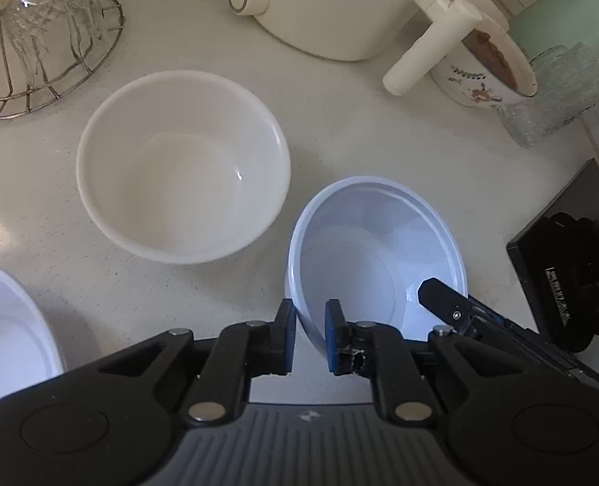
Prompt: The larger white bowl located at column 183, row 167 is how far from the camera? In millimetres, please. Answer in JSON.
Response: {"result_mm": 217}

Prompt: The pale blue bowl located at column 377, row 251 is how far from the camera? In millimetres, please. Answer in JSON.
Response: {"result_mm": 221}

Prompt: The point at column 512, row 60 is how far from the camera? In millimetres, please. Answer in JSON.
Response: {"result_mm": 335}

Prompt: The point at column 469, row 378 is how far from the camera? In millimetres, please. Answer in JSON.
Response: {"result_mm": 68}

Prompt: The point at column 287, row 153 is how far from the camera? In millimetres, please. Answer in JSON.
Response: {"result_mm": 192}

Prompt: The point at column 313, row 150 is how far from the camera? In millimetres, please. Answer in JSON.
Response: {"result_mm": 257}

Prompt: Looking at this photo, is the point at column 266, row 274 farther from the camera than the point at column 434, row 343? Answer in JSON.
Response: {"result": true}

